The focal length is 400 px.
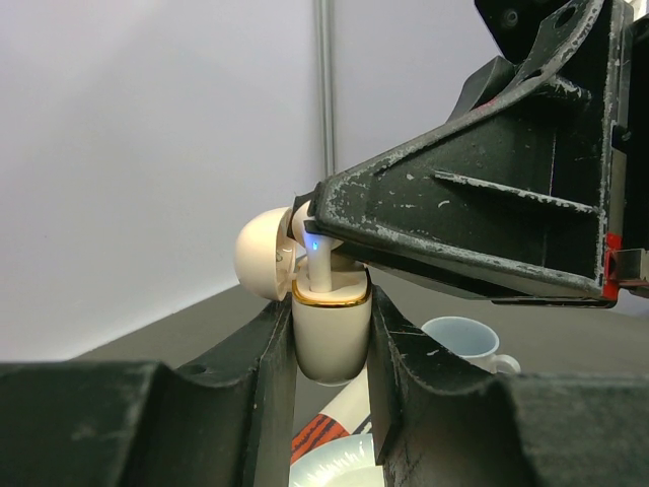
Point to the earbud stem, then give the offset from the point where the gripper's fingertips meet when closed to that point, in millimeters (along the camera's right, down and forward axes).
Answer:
[319,266], offset (-4, -13, -40)

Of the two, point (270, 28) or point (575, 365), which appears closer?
point (575, 365)

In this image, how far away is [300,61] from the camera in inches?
35.98

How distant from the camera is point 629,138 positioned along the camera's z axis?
0.123m

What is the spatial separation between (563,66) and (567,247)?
0.060 meters

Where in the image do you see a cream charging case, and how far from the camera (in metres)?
(330, 340), 0.111 metres

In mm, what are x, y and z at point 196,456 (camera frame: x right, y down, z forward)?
(-16, 25, 46)

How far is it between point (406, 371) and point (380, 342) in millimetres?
24

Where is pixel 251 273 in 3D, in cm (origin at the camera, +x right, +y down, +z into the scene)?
(-2.3, 0.9, 11.7)

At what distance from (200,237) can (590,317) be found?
0.722 metres

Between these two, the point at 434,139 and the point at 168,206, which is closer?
the point at 434,139

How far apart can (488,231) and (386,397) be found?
2.26 inches

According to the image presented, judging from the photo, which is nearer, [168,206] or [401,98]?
[168,206]

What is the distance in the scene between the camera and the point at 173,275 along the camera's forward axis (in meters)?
0.753

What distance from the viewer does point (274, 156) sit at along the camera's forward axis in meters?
0.903

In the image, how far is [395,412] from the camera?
6.9 cm

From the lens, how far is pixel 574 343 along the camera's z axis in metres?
0.591

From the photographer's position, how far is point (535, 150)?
0.402 ft

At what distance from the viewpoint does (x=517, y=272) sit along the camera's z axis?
4.06 inches
